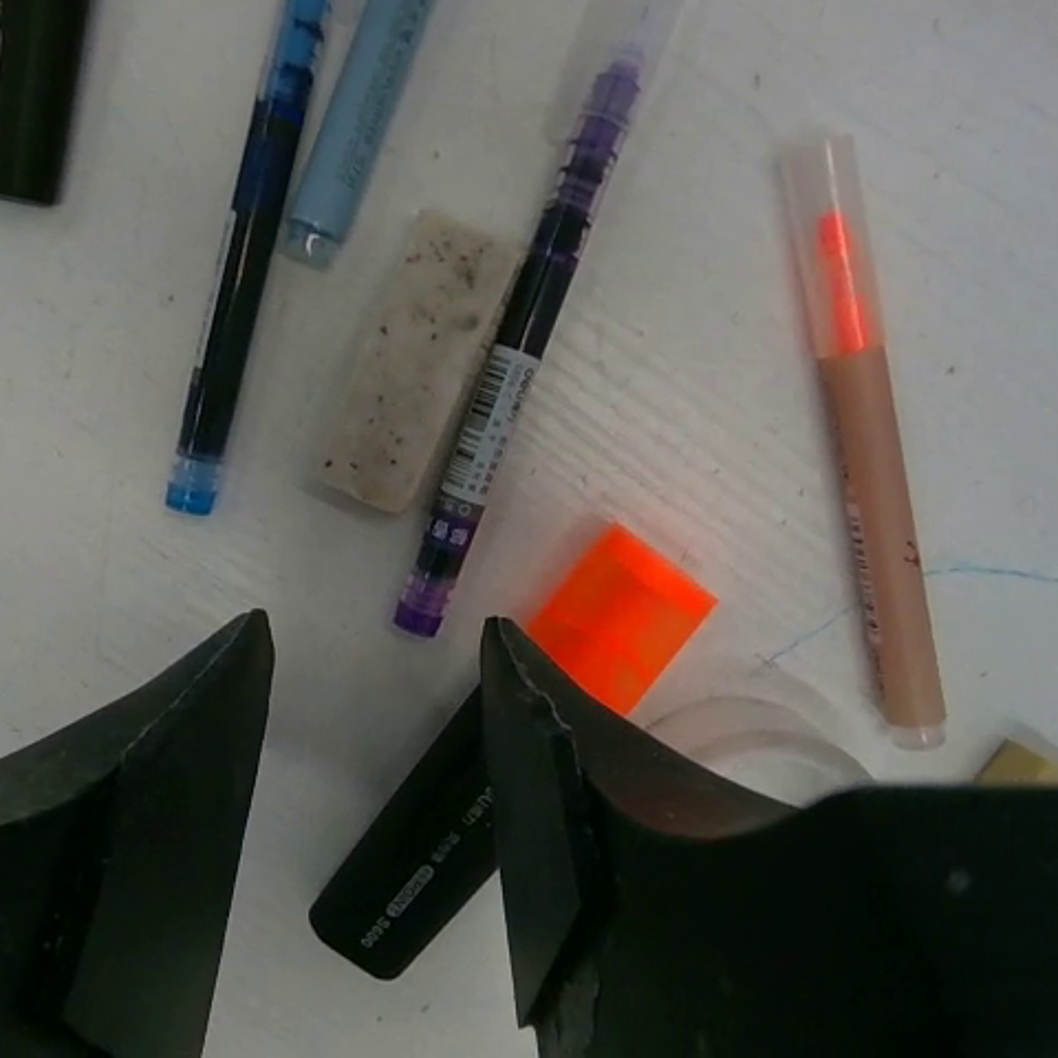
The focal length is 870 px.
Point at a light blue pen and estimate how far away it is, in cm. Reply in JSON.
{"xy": [373, 78], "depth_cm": 15.4}
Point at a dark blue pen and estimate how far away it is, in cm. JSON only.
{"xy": [281, 115], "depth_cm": 15.7}
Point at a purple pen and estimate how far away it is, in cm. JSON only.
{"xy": [545, 281], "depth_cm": 15.9}
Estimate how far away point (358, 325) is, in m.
0.169
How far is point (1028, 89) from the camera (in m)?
0.160
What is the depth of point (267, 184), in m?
0.159
